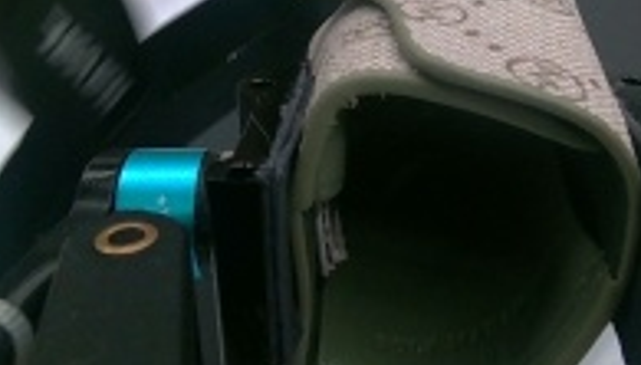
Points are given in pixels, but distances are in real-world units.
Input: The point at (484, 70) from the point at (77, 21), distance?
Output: 12.0 cm
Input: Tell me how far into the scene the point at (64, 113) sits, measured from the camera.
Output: 18.9 cm
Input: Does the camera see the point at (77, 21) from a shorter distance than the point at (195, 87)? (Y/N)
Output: Y
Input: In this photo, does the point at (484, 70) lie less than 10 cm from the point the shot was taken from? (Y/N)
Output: Y
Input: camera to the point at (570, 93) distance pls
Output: 8.3 cm
